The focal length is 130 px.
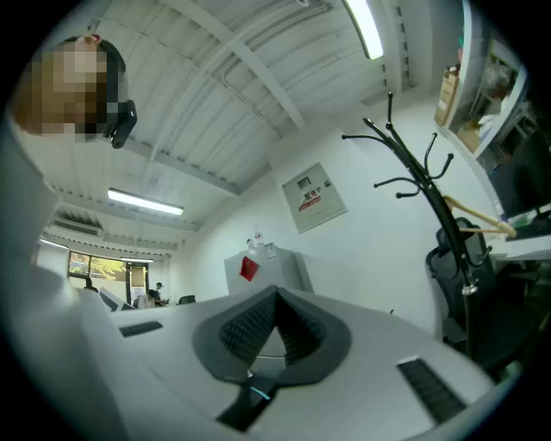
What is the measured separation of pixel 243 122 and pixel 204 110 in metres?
0.483

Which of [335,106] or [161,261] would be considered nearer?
[335,106]

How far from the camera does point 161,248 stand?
141.86 inches

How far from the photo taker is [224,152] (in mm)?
1692

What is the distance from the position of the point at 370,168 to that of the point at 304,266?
41.27 inches

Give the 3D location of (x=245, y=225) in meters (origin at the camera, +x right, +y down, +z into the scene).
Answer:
(-0.410, 0.103, 1.929)

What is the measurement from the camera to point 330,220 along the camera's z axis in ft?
3.475

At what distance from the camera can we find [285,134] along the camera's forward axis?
1.623m

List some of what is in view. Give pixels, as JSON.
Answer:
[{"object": "wooden hanger", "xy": [479, 215]}]

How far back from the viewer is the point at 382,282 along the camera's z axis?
2.347ft

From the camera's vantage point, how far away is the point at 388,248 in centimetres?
74.9

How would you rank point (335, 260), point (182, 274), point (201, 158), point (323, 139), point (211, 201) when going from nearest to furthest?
point (335, 260) → point (323, 139) → point (201, 158) → point (211, 201) → point (182, 274)

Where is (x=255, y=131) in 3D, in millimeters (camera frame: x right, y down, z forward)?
(-234, -1153, 1524)

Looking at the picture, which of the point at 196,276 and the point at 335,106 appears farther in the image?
the point at 196,276

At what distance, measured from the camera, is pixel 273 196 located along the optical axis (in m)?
1.711

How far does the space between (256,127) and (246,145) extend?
0.310 metres

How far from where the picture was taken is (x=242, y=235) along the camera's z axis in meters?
1.931

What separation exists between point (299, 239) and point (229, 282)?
28.80 inches
